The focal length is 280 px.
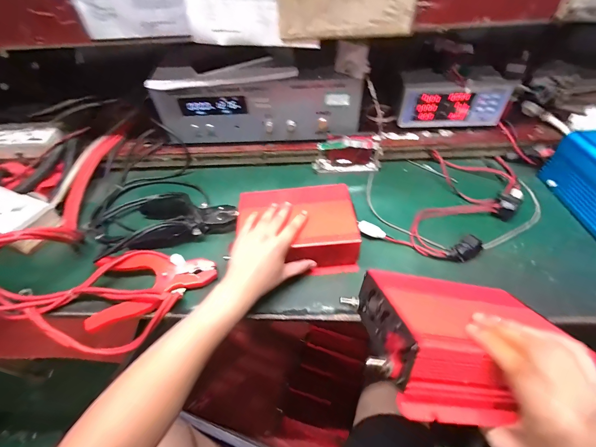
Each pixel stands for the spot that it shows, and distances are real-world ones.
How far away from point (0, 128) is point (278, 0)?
27.65 inches

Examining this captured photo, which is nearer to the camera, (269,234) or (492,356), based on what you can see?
(492,356)

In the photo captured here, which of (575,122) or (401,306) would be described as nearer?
(401,306)

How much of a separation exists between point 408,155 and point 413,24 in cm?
29.2

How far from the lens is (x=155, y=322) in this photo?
44.3 cm

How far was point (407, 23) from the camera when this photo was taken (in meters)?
0.45

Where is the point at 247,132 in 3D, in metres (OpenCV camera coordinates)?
(-0.113, -0.202, 0.634)

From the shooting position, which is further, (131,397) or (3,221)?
(3,221)

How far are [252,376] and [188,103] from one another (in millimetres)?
971

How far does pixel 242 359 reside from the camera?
1097 mm

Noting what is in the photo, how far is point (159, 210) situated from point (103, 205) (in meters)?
0.12

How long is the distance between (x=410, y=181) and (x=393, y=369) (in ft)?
1.61

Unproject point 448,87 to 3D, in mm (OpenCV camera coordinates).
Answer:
(303, -274, 572)

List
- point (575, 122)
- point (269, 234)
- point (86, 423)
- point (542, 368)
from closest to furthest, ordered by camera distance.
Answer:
1. point (542, 368)
2. point (86, 423)
3. point (269, 234)
4. point (575, 122)

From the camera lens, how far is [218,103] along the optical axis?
58.9 centimetres

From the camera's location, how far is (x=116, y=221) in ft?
1.97

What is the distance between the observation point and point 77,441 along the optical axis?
0.29 metres

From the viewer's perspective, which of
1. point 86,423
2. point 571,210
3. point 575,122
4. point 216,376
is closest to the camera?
point 86,423

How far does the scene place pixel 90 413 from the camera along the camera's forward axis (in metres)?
0.31

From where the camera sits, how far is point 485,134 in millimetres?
649

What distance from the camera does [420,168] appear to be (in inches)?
25.44

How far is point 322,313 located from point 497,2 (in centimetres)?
56.6

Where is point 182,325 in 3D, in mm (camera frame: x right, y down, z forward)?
(-152, 134, 374)
